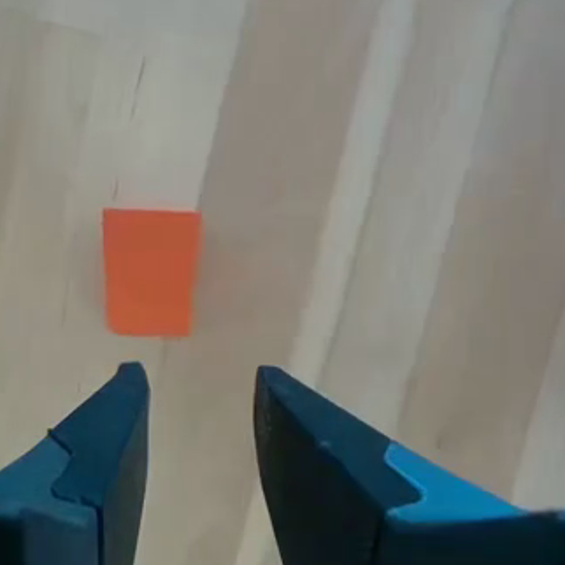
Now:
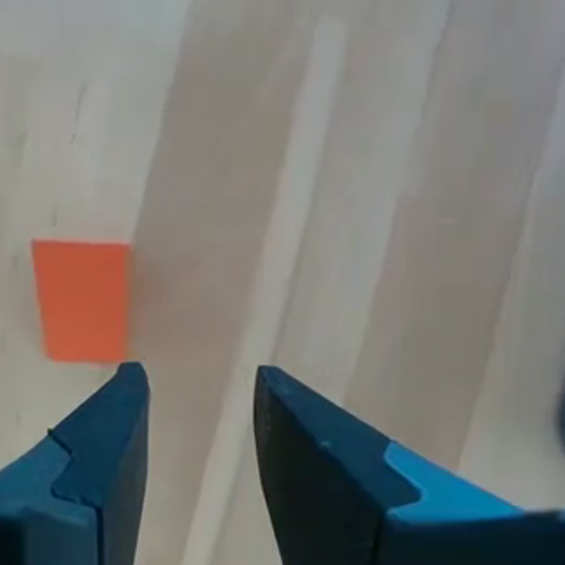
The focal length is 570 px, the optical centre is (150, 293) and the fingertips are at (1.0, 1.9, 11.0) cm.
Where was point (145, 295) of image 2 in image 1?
[210, 268]
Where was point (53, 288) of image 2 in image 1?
[120, 258]
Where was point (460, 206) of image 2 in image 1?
[529, 181]
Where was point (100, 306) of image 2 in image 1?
[168, 277]
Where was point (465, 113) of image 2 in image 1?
[536, 86]
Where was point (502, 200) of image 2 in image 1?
out of view
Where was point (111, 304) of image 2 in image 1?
[178, 275]
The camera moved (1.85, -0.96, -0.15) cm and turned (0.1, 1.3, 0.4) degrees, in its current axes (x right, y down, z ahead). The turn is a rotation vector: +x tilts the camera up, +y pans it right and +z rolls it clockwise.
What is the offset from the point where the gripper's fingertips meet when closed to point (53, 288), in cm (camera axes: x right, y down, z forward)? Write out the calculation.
Same point in image 1: (120, 258)
Lens distortion: small
With the camera's turn undone = (120, 258) rotated by (-0.1, -1.3, -0.4) degrees = (107, 259)
Disparity in x = 107 − 53 = 54 px
Pixels from centre = 107 − 150 = -43 px
Depth = (focal length × move right − pixels from centre × move ahead) ÷ disparity = (570 × 1.85 − (-43) × (-0.15)) ÷ 54 = (1054.5 − 6.45) ÷ 54 = 1048.05 ÷ 54 = 19.4 cm
Right of the camera = (x − centre x) × depth ÷ focal length = (53 − 150) × 19.4 ÷ 570 = -3.3 cm
Down from the camera = (y − centre y) × depth ÷ focal length = (288 − 293) × 19.4 ÷ 570 = -0.2 cm
From the fingertips = (right, down, depth) − fingertips = (-3.3, -0.2, 19.4) − (1.0, 1.9, 11.0) = (-4.3, -2.1, 8.4) cm
Would the fingertips close on that exact spot? no
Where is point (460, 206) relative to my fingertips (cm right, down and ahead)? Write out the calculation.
Same point in image 1: (529, 181)
Lens distortion: small
With the camera's turn undone = (529, 181) rotated by (-0.1, -1.3, -0.4) degrees = (510, 181)
Disparity in x = 510 − 460 = 50 px
Pixels from centre = 510 − 150 = 360 px
Depth = (focal length × move right − pixels from centre × move ahead) ÷ disparity = (570 × 1.85 − 360 × (-0.15)) ÷ 50 = (1054.5 − (-54)) ÷ 50 = 1108.5 ÷ 50 = 22.2 cm
Right of the camera = (x − centre x) × depth ÷ focal length = (460 − 150) × 22.2 ÷ 570 = 12.1 cm
Down from the camera = (y − centre y) × depth ÷ focal length = (206 − 293) × 22.2 ÷ 570 = -3.4 cm
From the fingertips = (right, down, depth) − fingertips = (12.1, -3.4, 22.2) − (1.0, 1.9, 11.0) = (11.1, -5.3, 11.2) cm
Would the fingertips close on that exact spot? no
